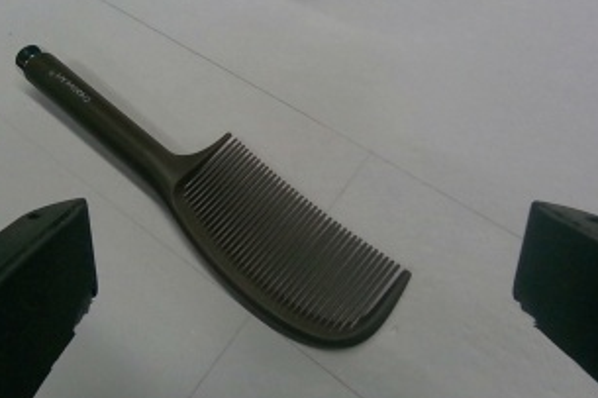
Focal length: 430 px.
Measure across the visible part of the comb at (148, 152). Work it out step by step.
Actual span ≈ 21.8 cm
Edge pixels: (19, 52), (376, 328)
Span in pixels = √((376 - 19)² + (328 - 52)²) = 451 px
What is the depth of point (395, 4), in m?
0.239
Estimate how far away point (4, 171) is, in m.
0.216
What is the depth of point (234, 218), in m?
0.191
